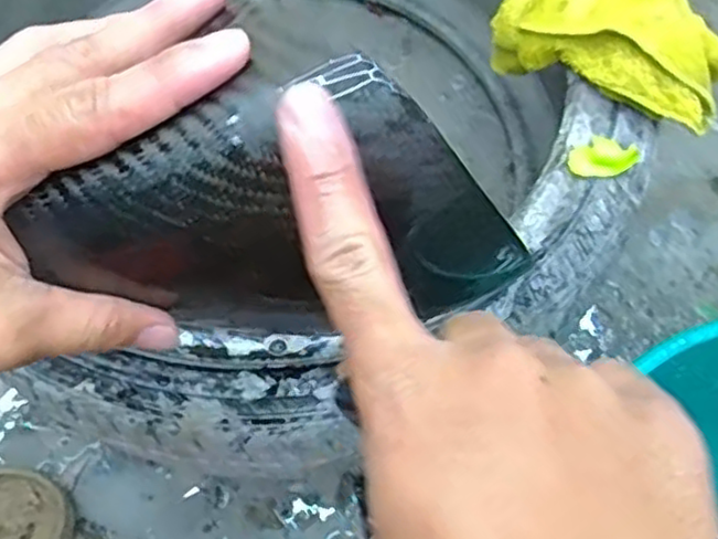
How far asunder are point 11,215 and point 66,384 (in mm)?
257

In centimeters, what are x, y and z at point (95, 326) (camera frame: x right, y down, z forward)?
(-9.0, 1.9, 25.6)

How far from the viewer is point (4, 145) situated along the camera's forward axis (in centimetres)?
21.1

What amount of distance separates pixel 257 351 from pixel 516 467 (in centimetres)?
32.2

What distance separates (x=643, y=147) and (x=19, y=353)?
1.439 ft

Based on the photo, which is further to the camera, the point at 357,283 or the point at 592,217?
the point at 592,217

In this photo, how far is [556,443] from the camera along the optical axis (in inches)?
6.65

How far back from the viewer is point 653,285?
74.3cm

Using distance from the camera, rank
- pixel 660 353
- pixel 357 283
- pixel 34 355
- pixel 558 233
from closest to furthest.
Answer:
pixel 357 283
pixel 34 355
pixel 660 353
pixel 558 233

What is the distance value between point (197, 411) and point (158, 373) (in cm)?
3.4

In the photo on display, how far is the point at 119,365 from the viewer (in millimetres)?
462

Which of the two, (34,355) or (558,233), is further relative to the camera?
(558,233)

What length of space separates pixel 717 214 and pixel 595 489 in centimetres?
67.4

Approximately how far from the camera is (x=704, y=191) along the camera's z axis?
0.763 metres

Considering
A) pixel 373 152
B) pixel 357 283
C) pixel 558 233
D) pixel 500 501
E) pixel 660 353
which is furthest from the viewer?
pixel 558 233

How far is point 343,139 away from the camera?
20.3 centimetres

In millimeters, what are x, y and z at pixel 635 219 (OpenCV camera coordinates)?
(273, -49, 742)

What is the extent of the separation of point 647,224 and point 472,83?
0.237m

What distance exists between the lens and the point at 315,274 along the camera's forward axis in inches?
7.86

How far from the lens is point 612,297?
2.454 feet

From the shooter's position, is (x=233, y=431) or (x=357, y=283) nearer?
(x=357, y=283)

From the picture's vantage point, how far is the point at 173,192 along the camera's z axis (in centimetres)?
22.2

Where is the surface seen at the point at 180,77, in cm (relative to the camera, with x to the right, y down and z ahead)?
(-5.1, -5.4, 21.3)
